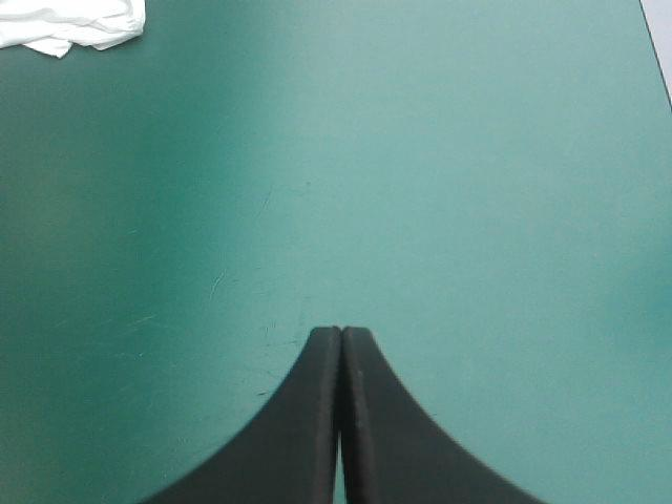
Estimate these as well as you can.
Seen from the camera, the point at (x=650, y=343) lies at a depth of 15.3 inches.
Seen from the camera, the point at (x=576, y=338) lies at a depth of 15.3 inches.
Seen from the camera, the point at (x=428, y=119) lies at a depth of 19.2 inches.
Seen from the camera, the point at (x=116, y=428) lies at a depth of 13.9 inches.
Seen from the camera, the point at (x=384, y=37) lies at a depth of 21.1 inches.
Seen from the camera, the point at (x=219, y=111) lies at a depth of 19.2 inches.
Measured from the camera, the point at (x=50, y=138) is 18.3 inches away.
